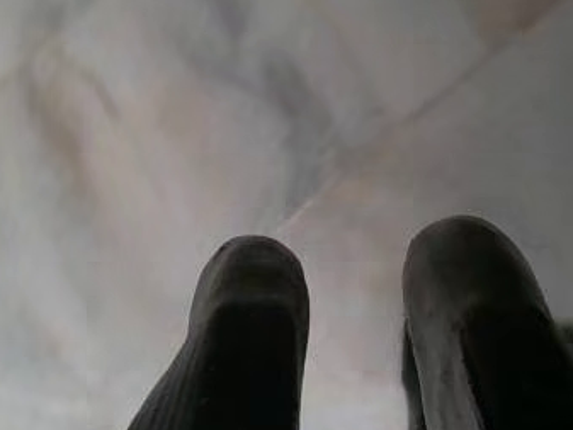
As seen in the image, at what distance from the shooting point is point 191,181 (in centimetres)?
66.5

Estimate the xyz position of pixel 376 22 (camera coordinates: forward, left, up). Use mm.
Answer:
(653, -83, 176)

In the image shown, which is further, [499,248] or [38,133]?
[38,133]

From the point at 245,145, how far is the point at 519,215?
259mm

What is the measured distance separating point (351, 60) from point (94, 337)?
0.354 meters

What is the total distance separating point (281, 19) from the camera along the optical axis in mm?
661

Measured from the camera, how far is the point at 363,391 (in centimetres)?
65.0

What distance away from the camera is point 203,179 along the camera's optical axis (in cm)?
66.4

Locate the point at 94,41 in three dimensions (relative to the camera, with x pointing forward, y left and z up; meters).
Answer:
(0.676, 0.180, 0.163)

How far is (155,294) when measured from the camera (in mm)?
669

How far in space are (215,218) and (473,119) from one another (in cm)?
25.4

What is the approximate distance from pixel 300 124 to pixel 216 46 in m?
0.107

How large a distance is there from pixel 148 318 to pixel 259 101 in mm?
228

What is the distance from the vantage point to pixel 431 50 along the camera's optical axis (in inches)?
25.53

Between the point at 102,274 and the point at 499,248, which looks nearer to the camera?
the point at 499,248

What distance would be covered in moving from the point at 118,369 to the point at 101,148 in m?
0.209

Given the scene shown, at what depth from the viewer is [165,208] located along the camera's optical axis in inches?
26.28

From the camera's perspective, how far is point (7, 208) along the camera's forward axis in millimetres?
682

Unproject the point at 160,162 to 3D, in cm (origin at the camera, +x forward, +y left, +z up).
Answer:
(66.8, 11.7, 4.9)

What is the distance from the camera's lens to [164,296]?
668 mm

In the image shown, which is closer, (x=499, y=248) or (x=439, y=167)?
(x=499, y=248)
